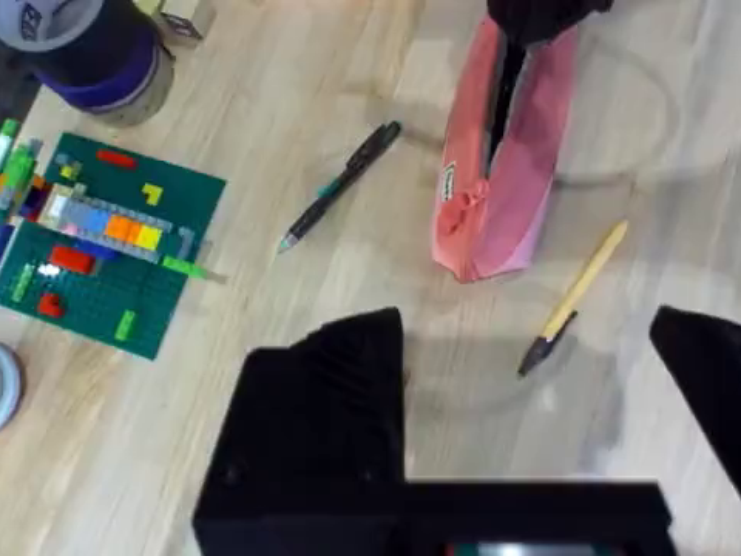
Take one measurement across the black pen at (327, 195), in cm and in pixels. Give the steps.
Actual span: about 14.3 cm
Opposite edges: (278, 248), (397, 122)
Apparent span = sqrt((397 - 278)^2 + (248 - 122)^2) = 173 px
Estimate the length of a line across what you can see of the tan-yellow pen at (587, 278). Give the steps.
Actual span: about 14.5 cm
Opposite edges: (522, 376), (625, 222)
Apparent span = sqrt((625 - 522)^2 + (376 - 222)^2) = 185 px
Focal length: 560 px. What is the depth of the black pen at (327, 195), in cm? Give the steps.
Depth = focal length * actual span / apparent span = 560 * 14.3 / 173 = 46.3 cm
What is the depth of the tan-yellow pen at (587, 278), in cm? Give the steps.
Depth = focal length * actual span / apparent span = 560 * 14.5 / 185 = 43.9 cm
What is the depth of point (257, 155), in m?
0.483
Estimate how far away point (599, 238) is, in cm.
44.4
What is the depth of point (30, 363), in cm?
46.6
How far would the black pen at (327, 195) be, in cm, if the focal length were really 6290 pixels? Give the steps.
Depth = focal length * actual span / apparent span = 6290 * 14.3 / 173 = 519.9 cm
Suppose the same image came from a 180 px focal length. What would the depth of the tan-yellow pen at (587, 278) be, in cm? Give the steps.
Depth = focal length * actual span / apparent span = 180 * 14.5 / 185 = 14.1 cm
